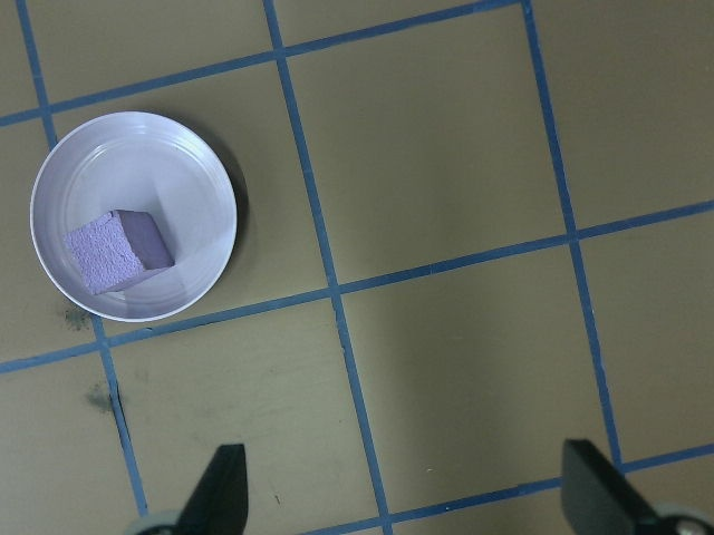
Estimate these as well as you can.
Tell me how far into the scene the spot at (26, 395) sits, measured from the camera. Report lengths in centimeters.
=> approx. 52.3 cm
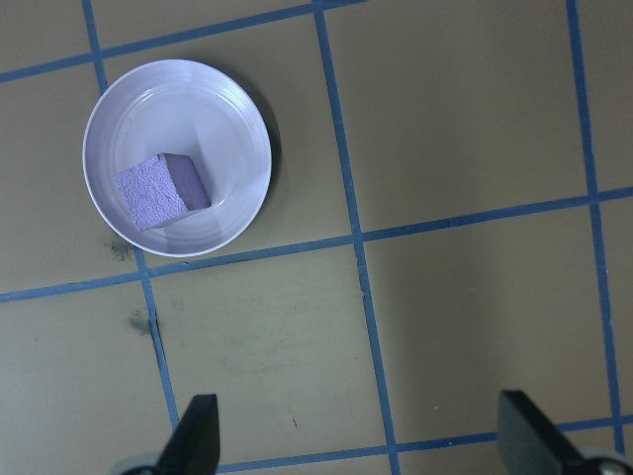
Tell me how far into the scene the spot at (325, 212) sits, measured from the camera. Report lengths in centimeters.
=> approx. 48.4 cm
